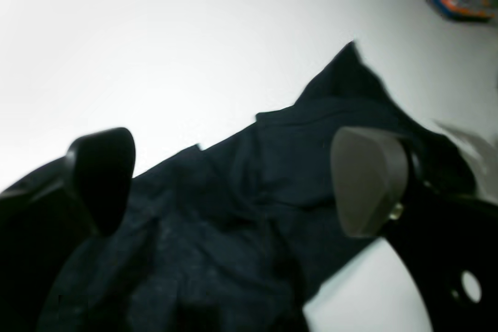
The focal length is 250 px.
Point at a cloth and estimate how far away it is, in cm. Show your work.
Location: (226, 248)
Edge pixels: (174, 156), (303, 304)
Size in pixels = √((303 − 174)² + (304 − 156)²) = 196 px
Physical size ≈ 19.2 cm
Depth = focal length × physical size ÷ size in pixels = 250 × 19.2 ÷ 196 = 24.5 cm
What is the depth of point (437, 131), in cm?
34.7
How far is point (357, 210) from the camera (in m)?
0.074
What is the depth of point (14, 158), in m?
0.241
